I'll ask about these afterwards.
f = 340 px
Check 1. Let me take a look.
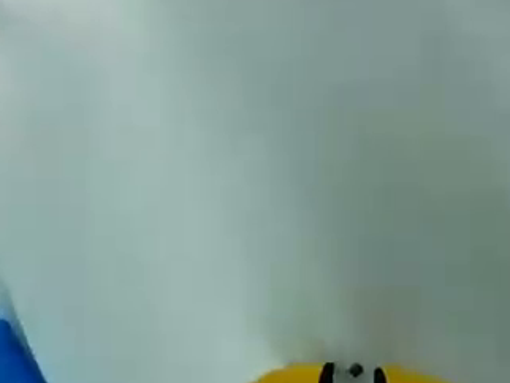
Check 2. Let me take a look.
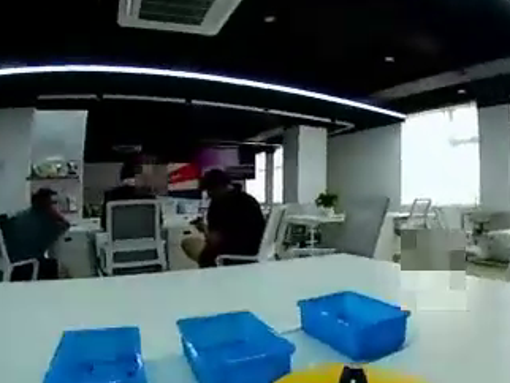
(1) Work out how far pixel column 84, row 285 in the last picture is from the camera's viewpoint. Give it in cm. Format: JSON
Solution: {"estimate_cm": 87}
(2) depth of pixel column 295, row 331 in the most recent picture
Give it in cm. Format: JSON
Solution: {"estimate_cm": 55}
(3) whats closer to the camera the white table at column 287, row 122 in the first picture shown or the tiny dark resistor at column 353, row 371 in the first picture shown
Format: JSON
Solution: {"estimate": "tiny dark resistor"}
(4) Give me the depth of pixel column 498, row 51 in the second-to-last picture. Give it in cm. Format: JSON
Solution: {"estimate_cm": 12}
